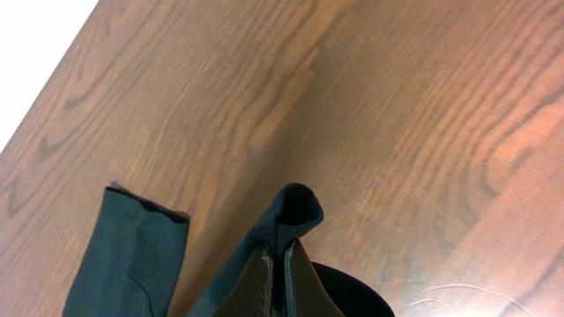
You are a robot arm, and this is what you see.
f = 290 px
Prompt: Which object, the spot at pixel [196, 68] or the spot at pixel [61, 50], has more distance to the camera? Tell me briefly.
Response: Farther: the spot at pixel [61, 50]

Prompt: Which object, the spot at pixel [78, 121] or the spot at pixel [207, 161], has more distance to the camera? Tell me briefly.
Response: Farther: the spot at pixel [78, 121]

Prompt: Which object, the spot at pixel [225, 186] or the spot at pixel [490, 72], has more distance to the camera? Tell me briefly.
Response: Farther: the spot at pixel [225, 186]

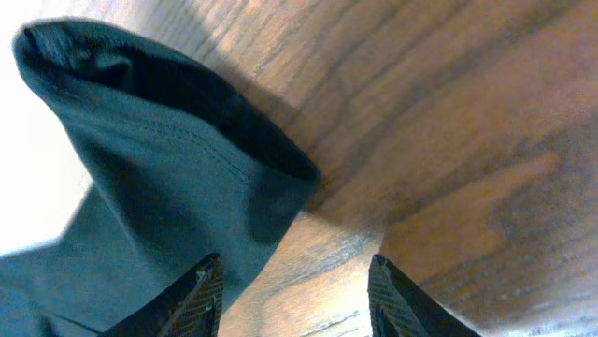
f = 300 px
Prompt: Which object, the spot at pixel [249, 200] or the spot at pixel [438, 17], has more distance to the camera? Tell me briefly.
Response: Farther: the spot at pixel [249, 200]

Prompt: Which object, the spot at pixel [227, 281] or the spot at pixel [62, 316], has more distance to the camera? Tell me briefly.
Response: Farther: the spot at pixel [62, 316]

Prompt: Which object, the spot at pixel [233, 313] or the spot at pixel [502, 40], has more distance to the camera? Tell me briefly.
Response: Farther: the spot at pixel [233, 313]

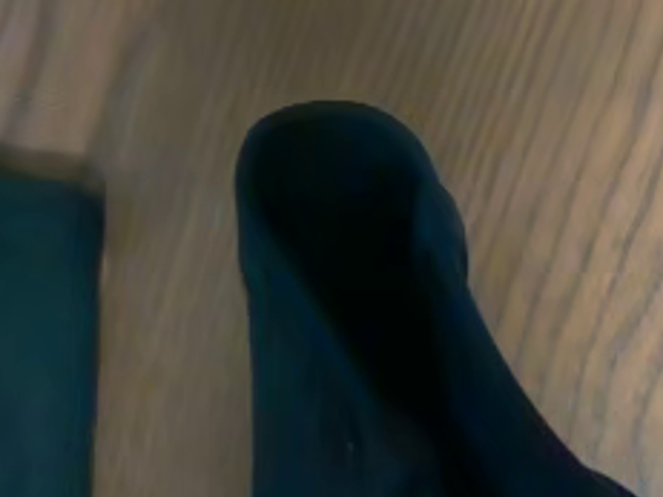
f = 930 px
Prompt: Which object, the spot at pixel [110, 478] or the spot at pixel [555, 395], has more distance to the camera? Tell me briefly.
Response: Farther: the spot at pixel [110, 478]

